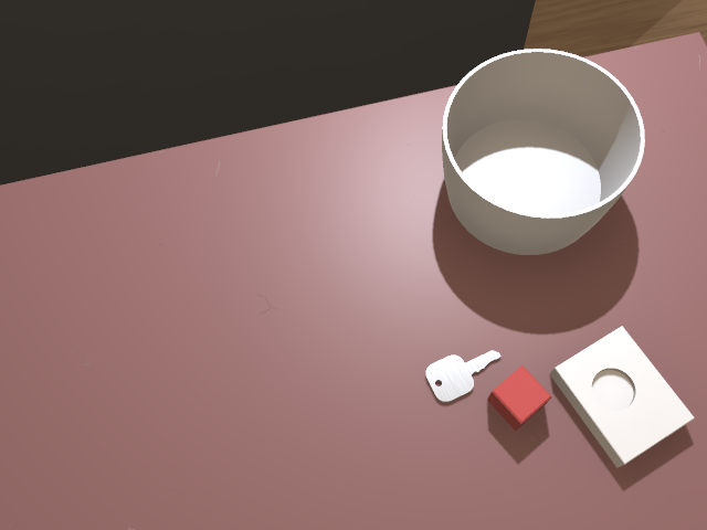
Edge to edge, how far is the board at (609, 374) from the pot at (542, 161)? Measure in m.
0.060 metres
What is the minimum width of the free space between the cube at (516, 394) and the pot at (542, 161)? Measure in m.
0.075 metres
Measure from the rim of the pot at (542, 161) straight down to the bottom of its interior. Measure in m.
0.064 metres
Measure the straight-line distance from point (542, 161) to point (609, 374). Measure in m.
0.150 metres
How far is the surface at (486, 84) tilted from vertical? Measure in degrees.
4°
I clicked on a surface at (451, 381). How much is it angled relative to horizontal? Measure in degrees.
0°
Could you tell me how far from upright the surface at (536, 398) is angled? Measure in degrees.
89°
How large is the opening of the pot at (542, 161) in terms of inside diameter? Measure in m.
0.112 metres
